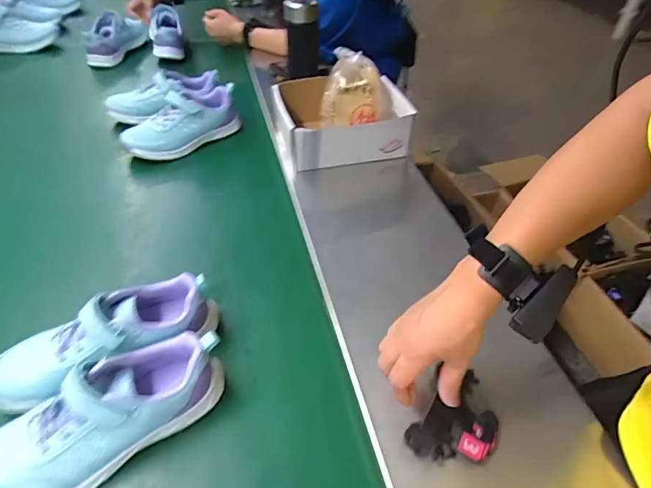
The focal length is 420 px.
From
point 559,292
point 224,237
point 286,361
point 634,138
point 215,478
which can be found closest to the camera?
point 634,138

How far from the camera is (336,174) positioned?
783 millimetres

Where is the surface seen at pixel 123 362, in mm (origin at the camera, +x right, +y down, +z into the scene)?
(-208, 122, 434)

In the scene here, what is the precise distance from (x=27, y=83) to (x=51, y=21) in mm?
330

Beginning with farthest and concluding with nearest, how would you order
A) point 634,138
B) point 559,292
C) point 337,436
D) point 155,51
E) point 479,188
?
point 479,188
point 155,51
point 337,436
point 559,292
point 634,138

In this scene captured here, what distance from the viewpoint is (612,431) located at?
17.64 inches

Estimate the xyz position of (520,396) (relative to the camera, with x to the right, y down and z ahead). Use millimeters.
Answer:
(268, 209, 578)

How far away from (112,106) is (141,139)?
18.0 cm

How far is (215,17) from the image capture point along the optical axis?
4.058 feet

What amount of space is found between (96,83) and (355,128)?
0.770 m

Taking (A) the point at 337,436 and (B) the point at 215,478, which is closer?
(B) the point at 215,478

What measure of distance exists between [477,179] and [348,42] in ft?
3.533

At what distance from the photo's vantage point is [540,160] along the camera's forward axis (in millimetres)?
1715

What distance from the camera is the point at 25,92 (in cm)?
111.1

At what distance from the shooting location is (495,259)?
1.170 ft

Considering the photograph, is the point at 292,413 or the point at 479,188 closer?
the point at 292,413

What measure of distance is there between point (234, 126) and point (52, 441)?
2.155 ft

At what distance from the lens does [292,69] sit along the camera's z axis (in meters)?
0.988

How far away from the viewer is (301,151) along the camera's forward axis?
73.5 centimetres

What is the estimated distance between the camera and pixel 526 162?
1646mm

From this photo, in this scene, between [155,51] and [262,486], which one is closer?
[262,486]

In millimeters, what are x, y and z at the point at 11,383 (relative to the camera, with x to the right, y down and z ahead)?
(-324, 144, 437)

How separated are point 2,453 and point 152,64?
1.061 metres
